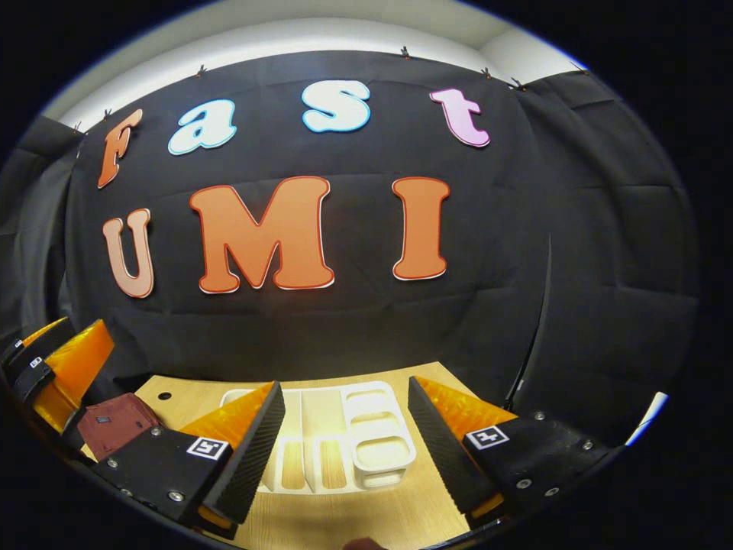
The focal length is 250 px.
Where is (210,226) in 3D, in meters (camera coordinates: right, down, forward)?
(-0.388, -0.144, 0.518)

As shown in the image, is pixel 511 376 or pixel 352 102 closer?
pixel 352 102

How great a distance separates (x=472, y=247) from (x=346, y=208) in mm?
378

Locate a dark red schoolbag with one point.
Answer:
[114, 424]

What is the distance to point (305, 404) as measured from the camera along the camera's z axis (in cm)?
43.4

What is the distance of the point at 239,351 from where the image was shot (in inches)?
24.94

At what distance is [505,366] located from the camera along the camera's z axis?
0.819 metres

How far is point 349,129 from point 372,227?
306 millimetres

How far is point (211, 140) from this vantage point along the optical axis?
0.479m

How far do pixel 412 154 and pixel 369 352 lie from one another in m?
0.647

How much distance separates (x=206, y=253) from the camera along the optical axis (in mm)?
532

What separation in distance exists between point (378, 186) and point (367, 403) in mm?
552

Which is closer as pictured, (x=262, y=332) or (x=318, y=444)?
(x=318, y=444)

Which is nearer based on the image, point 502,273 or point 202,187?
point 202,187

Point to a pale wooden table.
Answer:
(379, 512)

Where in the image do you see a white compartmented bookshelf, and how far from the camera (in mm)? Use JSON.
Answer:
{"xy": [370, 440], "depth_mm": 324}

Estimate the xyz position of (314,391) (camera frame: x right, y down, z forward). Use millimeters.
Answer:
(-97, 265, 434)

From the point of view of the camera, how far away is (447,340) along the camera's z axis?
0.761 meters

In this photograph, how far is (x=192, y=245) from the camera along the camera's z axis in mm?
525

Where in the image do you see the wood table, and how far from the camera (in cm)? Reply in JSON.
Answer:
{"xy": [188, 397], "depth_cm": 55.3}

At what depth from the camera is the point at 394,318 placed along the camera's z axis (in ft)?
2.237
